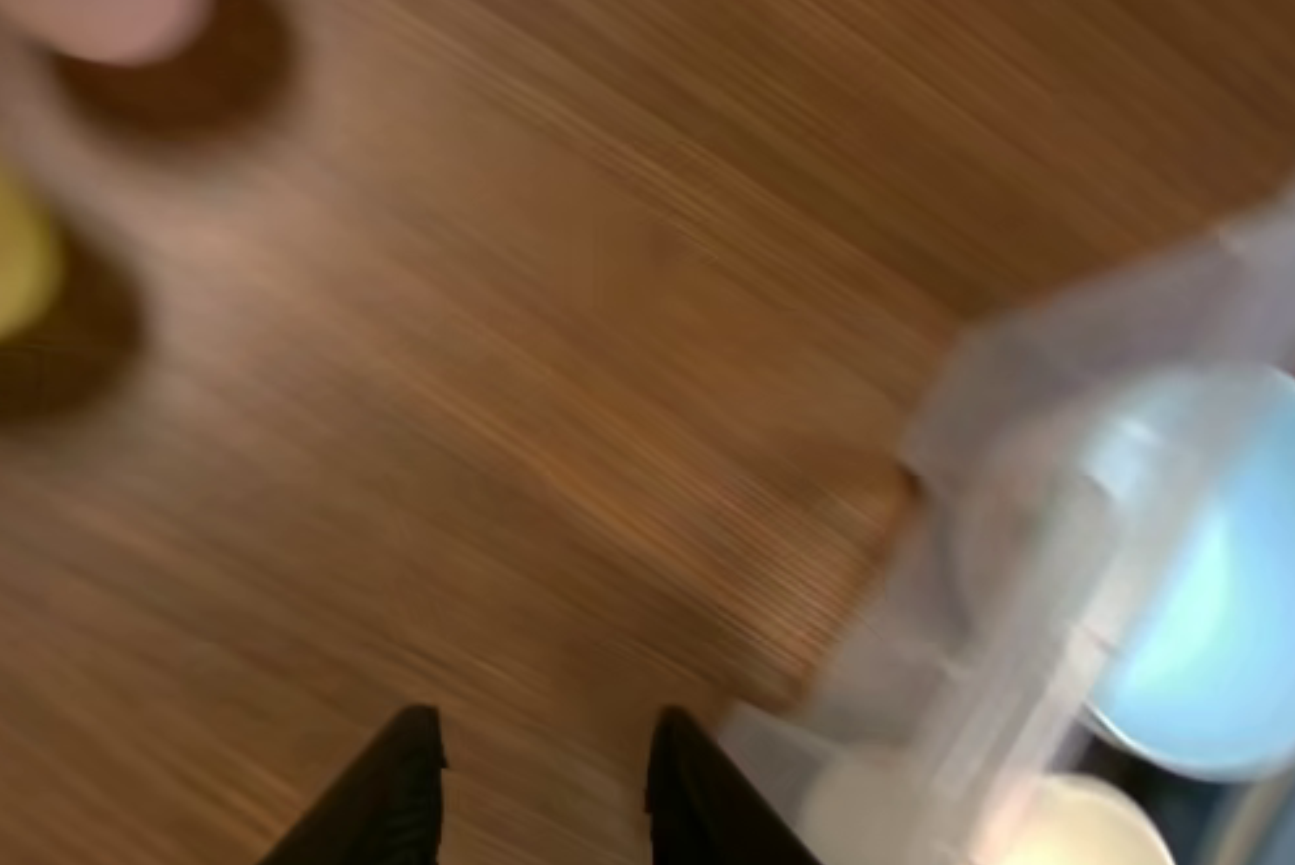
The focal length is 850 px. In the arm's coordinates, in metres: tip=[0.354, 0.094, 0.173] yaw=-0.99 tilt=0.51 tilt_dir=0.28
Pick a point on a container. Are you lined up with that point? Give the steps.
Container: at (1063, 576)
Where the gripper would land: (459, 562)
Offset right in the picture ≈ 0.120 m
Offset up in the picture ≈ 0.010 m
Picture right, in the arm's axes = (cos(yaw), sin(yaw)) = (cos(-0.99), sin(-0.99)) = (0.549, -0.836)
Picture up, in the arm's axes = (-sin(yaw), cos(yaw)) = (0.836, 0.549)
Move = offset right × picture right + offset up × picture up = 0.120 × (0.549, -0.836) + 0.010 × (0.836, 0.549) = (0.074, -0.095) m
New position = tip + move = (0.354, 0.094) + (0.074, -0.095) = (0.428, -0.001) m
Length of the move = √(0.074² + (-0.095)²) = 0.120 m
Lined up (within 0.02 m)? 0.120 ≥ 0.02, so no
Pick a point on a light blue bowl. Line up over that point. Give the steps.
Light blue bowl: at (1233, 680)
Where the gripper would land: (459, 562)
Offset right in the picture ≈ 0.258 m
Offset up in the picture ≈ -0.037 m
Picture right, in the arm's axes = (cos(yaw), sin(yaw)) = (cos(-0.99), sin(-0.99)) = (0.549, -0.836)
Picture up, in the arm's axes = (-sin(yaw), cos(yaw)) = (0.836, 0.549)
Move = offset right × picture right + offset up × picture up = 0.258 × (0.549, -0.836) + (-0.037) × (0.836, 0.549) = (0.111, -0.236) m
New position = tip + move = (0.354, 0.094) + (0.111, -0.236) = (0.465, -0.142) m
Length of the move = √(0.111² + (-0.236)²) = 0.261 m
Lined up before the move (within 0.02 m)? 0.261 ≥ 0.02, so no
